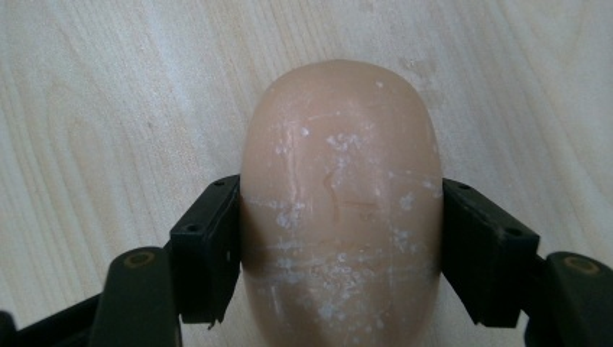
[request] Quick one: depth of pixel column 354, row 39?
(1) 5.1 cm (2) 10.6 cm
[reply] 2
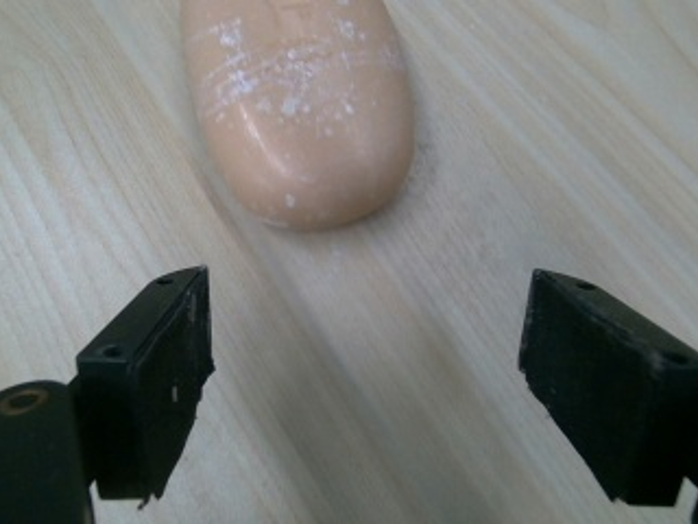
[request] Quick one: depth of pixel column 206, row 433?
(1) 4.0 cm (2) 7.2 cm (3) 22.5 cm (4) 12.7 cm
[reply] 4
